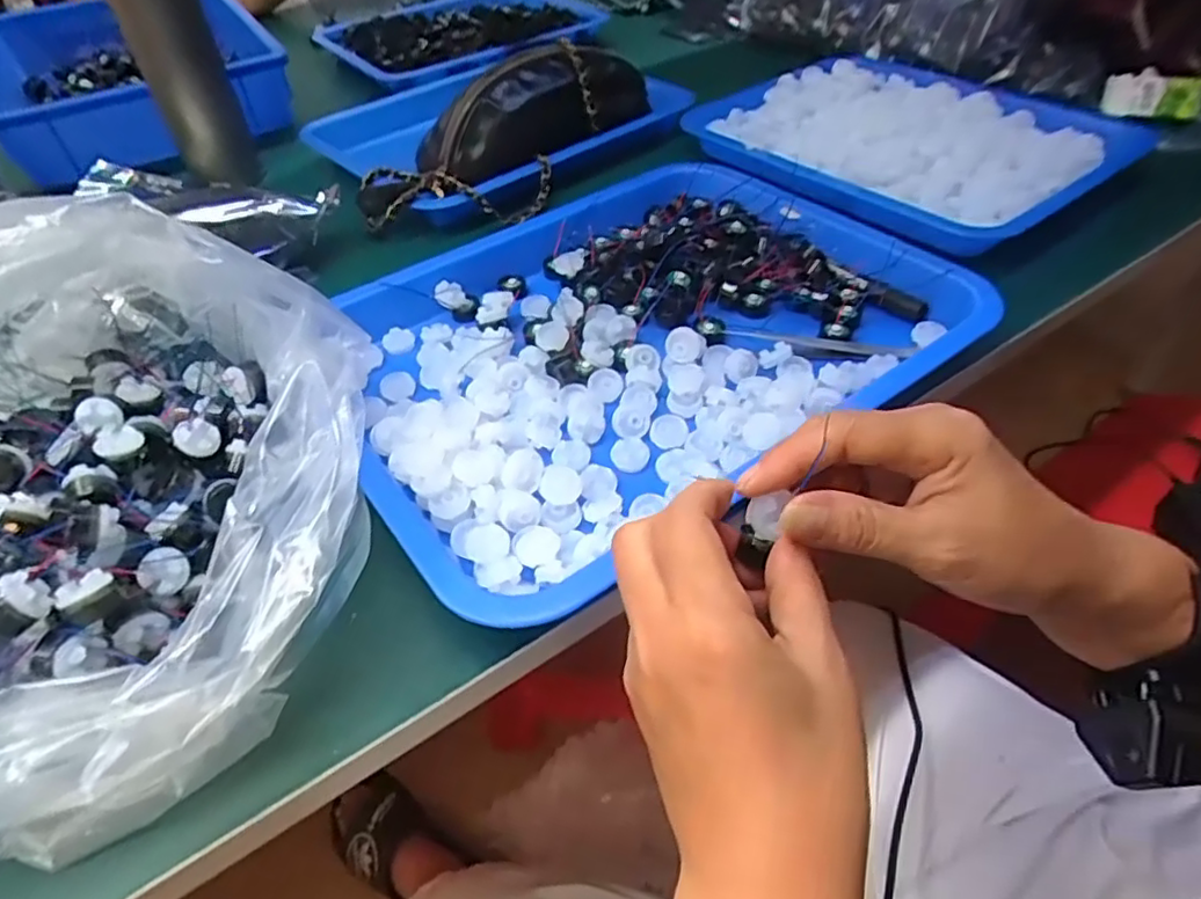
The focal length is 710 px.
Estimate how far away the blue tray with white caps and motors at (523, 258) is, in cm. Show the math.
Edges: (448, 607), (960, 265)
True size ≈ 39.1 cm
Apparent size = √((960 - 448)² + (607 - 265)²) = 616 px
Distance = focal length × true size / apparent size = 710 × 39.1 / 616 = 45.1 cm
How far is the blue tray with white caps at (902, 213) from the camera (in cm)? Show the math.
Edges: (683, 118), (1154, 145)
True size ≈ 39.2 cm
Apparent size = √((1154 - 683)² + (145 - 118)²) = 472 px
Distance = focal length × true size / apparent size = 710 × 39.2 / 472 = 59.0 cm
